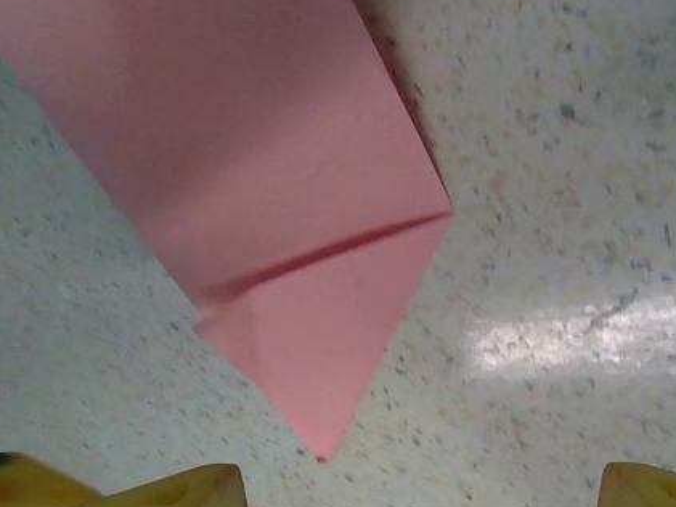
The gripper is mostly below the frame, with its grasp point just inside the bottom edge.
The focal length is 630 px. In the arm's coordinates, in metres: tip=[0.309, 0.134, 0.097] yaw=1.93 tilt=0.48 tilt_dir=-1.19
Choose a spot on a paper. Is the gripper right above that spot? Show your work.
Paper: pixel (172, 12)
Spot straight below the gripper: (576, 257)
Offset right in the image ≈ -0.114 m
Offset up in the image ≈ 0.059 m
Image right, in the arm's axes = (cos(yaw), sin(yaw)) = (cos(1.93), sin(1.93)) = (-0.352, 0.936)
Image up, in the arm's axes = (-sin(yaw), cos(yaw)) = (-0.936, -0.352)
Move = offset right · image right + offset up · image up = -0.114 · (-0.352, 0.936) + 0.059 · (-0.936, -0.352) = (-0.015, -0.127) m
Target = tip + move = (0.309, 0.134) + (-0.015, -0.127) = (0.294, 0.007) m
Distance to move = √((-0.015)² + (-0.127)²) = 0.128 m
Lined up (within 0.02 m)? 0.128 ≥ 0.02, so no
